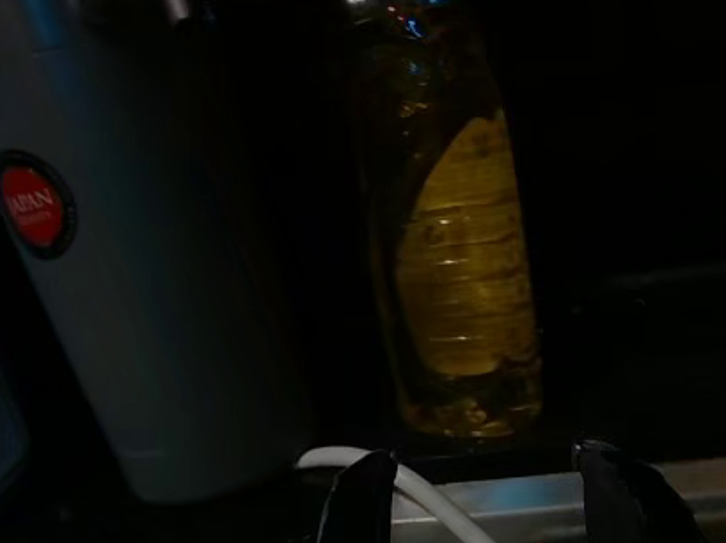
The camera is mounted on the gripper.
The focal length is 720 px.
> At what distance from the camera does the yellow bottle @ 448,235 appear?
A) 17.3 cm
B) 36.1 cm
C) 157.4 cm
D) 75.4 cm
B) 36.1 cm
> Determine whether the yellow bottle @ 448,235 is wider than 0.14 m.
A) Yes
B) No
B) No
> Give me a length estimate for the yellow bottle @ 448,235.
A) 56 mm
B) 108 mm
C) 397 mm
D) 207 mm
D) 207 mm
